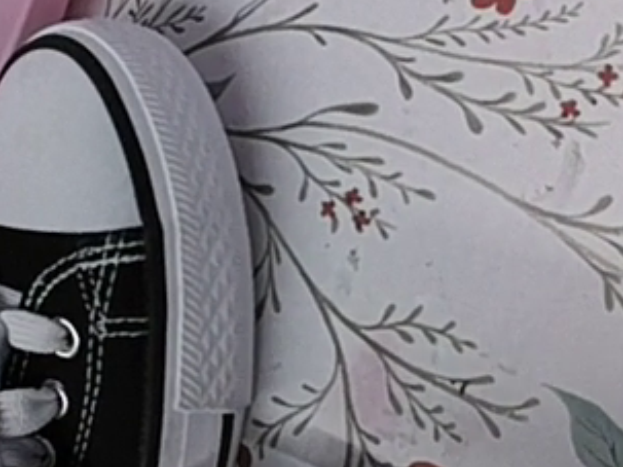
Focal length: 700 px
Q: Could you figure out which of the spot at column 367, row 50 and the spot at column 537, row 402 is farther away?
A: The spot at column 367, row 50
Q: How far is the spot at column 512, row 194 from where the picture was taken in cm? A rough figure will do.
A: About 13 cm
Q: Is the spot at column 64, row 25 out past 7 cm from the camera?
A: Yes
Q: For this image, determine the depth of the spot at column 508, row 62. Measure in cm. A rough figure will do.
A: About 13 cm
